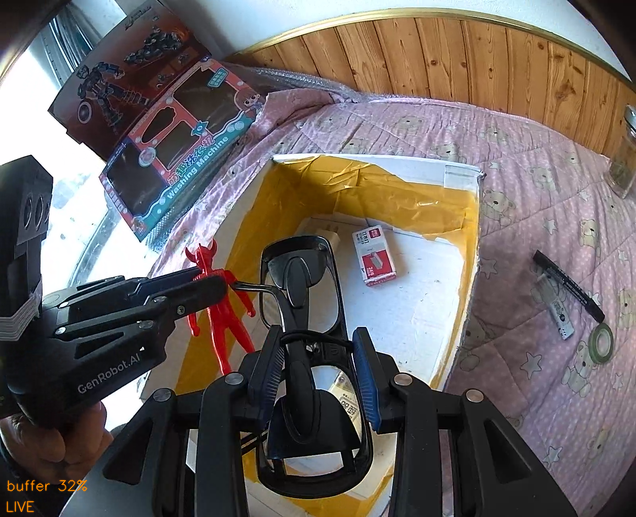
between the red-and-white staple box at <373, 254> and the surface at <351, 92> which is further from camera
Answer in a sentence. The surface at <351, 92> lies farther out.
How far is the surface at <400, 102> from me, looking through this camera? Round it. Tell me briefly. About 43cm from the camera.
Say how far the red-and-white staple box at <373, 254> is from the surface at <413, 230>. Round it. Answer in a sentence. That's roughly 6cm.
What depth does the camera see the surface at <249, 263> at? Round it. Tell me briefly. Roughly 27cm from the viewpoint.
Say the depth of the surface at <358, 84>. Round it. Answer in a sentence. It's 47cm away.
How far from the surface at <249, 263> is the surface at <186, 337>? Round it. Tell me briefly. Estimated: 11cm.
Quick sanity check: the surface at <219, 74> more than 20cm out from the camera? Yes
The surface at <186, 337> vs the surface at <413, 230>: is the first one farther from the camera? No
